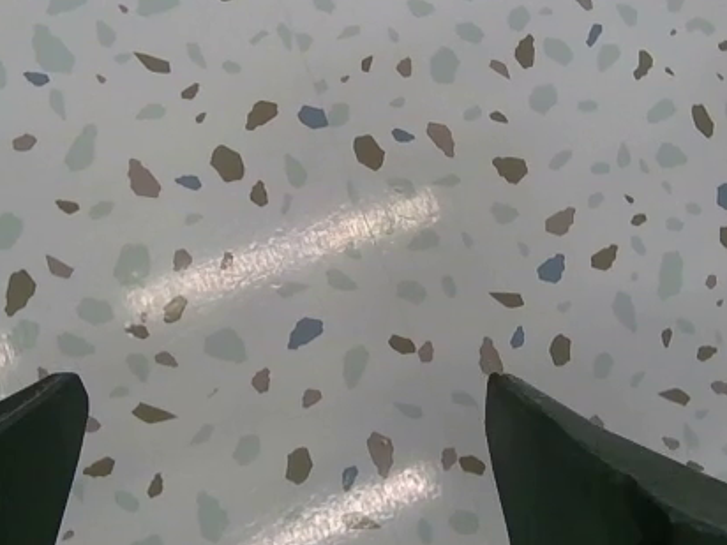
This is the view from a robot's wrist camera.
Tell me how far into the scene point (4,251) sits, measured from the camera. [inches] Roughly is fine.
about 11 inches
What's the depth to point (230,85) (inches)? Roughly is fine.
about 13 inches
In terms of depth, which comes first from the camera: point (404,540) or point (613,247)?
point (404,540)
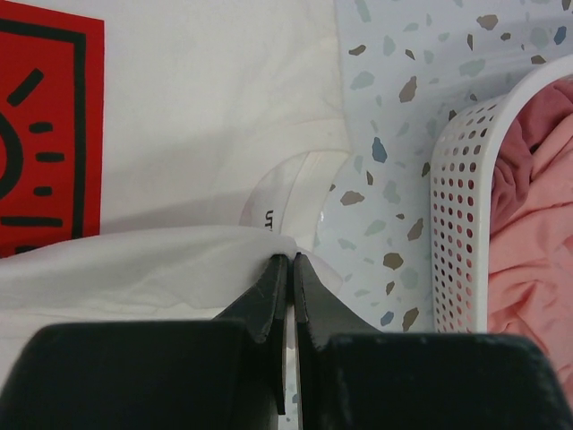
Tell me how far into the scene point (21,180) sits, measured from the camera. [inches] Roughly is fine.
about 9 inches
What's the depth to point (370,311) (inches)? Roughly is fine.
about 13 inches
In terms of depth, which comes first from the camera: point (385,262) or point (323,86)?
point (323,86)
